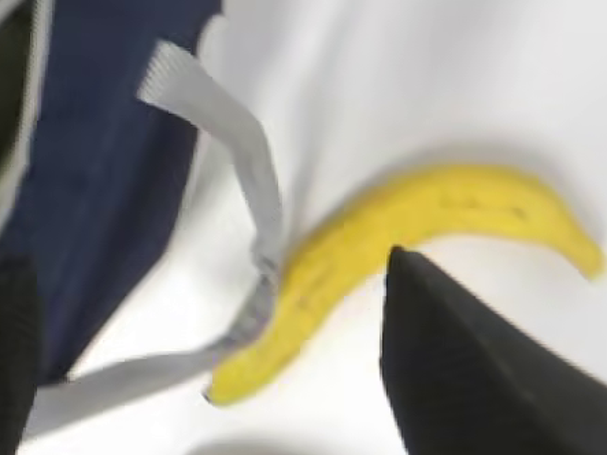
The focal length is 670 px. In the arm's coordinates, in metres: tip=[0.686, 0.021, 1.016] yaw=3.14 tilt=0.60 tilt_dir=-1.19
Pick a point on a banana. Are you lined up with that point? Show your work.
Banana: at (496, 200)
Going straight down, the gripper lands at: (312, 265)
Gap right in the image ≈ 0.083 m
Gap up in the image ≈ 0.029 m
Image right, in the arm's axes = (cos(yaw), sin(yaw)) = (cos(3.14), sin(3.14)) = (-1.000, 0.002)
Image up, in the arm's axes = (-sin(yaw), cos(yaw)) = (-0.002, -1.000)
Move = gap right × image right + gap up × image up = 0.083 × (-1.000, 0.002) + 0.029 × (-0.002, -1.000) = (-0.083, -0.029) m
Goal = tip + move = (0.686, 0.021) + (-0.083, -0.029) = (0.603, -0.008) m
Length of the move = √((-0.083)² + (-0.029)²) = 0.088 m
Lined up (within 0.02 m)? 0.088 ≥ 0.02, so no
